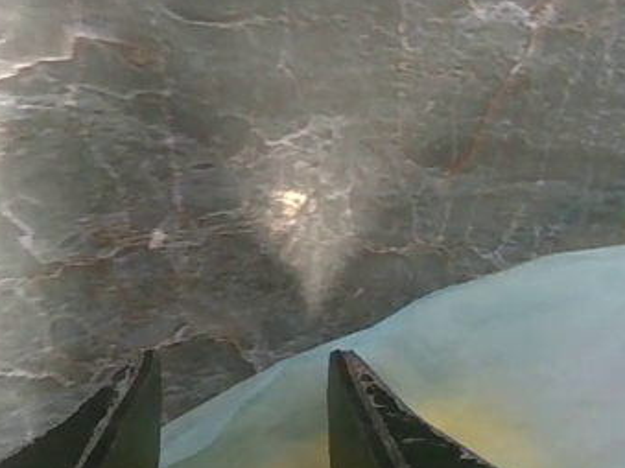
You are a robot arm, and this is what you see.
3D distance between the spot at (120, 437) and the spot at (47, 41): 7 cm
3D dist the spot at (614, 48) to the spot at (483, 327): 6 cm
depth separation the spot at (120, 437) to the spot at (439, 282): 7 cm
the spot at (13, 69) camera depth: 13 cm
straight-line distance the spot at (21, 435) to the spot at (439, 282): 9 cm
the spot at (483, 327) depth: 17 cm
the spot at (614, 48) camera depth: 17 cm
